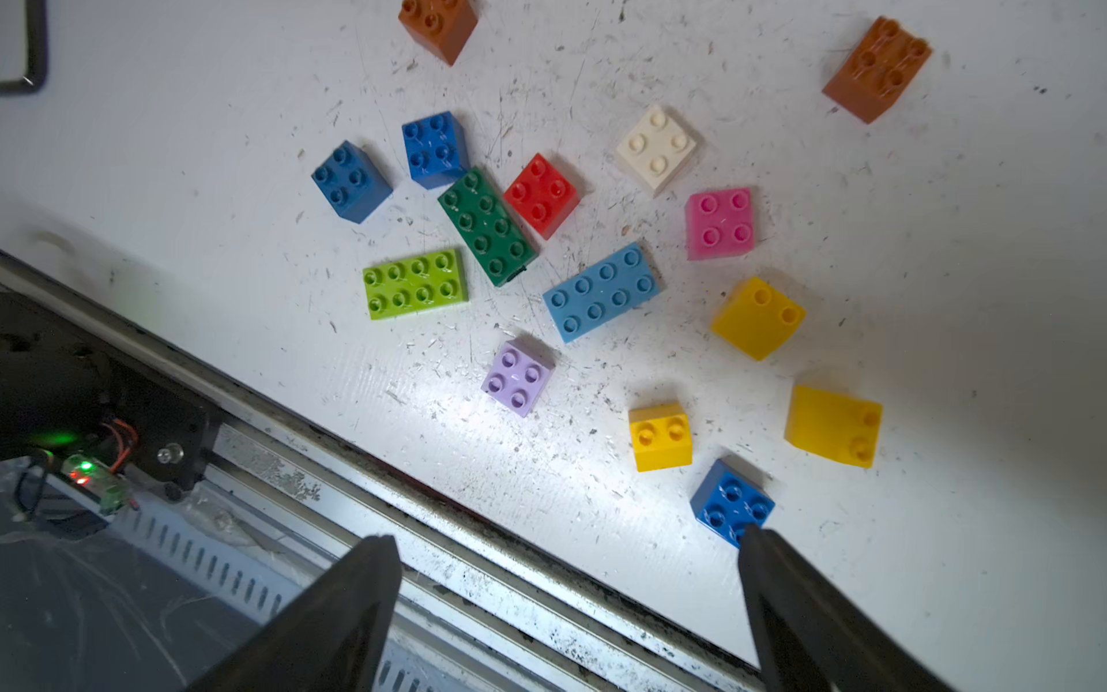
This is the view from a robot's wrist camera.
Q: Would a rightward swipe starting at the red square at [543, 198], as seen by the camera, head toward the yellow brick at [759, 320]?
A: Yes.
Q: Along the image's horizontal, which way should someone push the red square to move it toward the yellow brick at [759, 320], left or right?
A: Right.
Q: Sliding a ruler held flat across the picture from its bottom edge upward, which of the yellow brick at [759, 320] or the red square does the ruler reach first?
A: The yellow brick.
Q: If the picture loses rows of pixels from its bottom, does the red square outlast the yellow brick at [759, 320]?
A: Yes.
